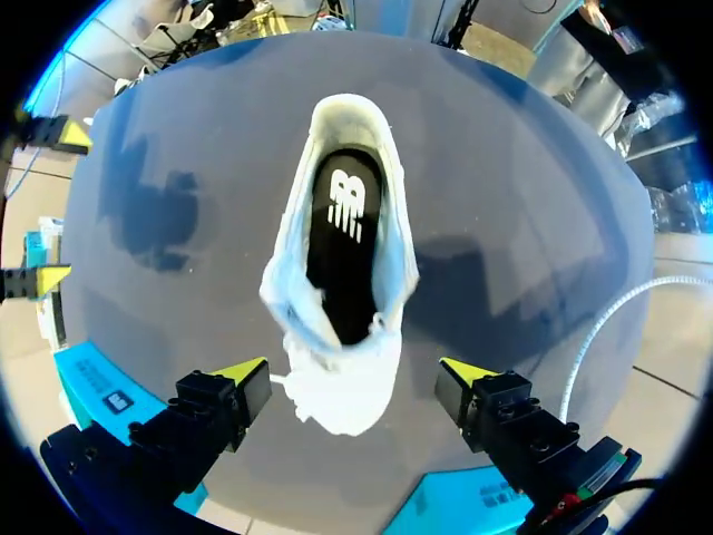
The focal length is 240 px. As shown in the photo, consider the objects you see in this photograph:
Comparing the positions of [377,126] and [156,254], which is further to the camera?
[156,254]

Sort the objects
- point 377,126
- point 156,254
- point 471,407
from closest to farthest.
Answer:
point 471,407, point 377,126, point 156,254

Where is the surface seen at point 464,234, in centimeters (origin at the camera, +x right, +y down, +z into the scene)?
(11.5, -4.0, 22.9)

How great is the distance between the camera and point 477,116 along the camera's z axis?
21.9cm

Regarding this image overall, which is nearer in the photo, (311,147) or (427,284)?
(311,147)

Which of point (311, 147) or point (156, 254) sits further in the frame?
point (156, 254)

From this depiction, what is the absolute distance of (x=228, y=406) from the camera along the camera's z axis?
0.212 feet

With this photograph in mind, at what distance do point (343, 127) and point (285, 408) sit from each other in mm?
297

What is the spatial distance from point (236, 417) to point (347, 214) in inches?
6.53

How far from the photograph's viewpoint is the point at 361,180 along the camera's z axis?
0.187 m

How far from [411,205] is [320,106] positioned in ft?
0.472

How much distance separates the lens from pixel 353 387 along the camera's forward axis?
182mm

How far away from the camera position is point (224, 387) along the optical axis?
0.221ft

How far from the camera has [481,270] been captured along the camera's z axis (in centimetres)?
23.0

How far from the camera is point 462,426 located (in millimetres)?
72

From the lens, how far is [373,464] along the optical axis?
24.9 cm

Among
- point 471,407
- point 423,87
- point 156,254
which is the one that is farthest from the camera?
point 156,254

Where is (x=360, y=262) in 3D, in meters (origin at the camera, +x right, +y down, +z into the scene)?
(0.005, -0.009, 0.200)

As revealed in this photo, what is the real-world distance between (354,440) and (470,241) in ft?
0.914

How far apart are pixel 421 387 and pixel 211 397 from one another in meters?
0.236

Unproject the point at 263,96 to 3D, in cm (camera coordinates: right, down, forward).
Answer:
(-11.9, -22.9, 22.6)

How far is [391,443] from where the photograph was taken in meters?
0.246

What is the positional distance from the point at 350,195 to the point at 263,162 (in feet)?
0.406
